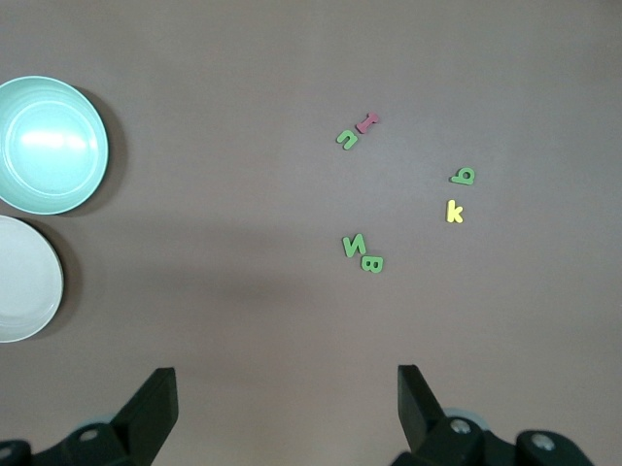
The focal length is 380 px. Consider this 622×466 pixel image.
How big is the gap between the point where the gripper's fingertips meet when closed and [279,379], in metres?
0.47

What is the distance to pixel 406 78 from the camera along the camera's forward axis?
1.792 ft

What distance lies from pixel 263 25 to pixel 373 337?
495 millimetres

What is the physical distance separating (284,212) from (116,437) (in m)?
0.48

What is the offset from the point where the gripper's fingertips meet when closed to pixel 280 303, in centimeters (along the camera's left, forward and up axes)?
(4.0, 42.2, -4.7)

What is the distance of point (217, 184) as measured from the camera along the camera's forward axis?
568mm

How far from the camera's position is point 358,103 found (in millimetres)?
552

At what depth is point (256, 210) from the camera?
571 mm

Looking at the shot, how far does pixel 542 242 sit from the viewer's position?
0.57m

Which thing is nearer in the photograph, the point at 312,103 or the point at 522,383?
the point at 312,103

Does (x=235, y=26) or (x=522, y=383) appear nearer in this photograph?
(x=235, y=26)

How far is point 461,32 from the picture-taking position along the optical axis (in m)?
0.54

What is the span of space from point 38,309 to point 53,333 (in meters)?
0.05

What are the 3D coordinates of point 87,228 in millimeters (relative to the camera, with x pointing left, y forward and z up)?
(350, 579, 9)

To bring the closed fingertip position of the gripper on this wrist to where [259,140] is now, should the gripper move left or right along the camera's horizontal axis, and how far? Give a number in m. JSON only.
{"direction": "left", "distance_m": 0.069}

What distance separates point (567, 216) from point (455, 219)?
17.0 centimetres

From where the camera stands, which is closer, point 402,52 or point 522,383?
point 402,52

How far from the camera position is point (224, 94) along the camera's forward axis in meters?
0.55

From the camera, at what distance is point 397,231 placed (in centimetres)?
57.0

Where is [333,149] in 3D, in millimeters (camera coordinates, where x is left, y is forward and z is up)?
(-31, 560, 126)

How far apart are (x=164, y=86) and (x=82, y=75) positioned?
126 mm

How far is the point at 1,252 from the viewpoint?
1.891ft

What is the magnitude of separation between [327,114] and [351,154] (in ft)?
0.23

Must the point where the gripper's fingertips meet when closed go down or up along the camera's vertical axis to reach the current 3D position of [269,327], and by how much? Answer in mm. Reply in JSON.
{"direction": "down", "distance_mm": 86}

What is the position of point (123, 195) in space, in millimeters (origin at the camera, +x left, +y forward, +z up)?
(290, 573, 60)
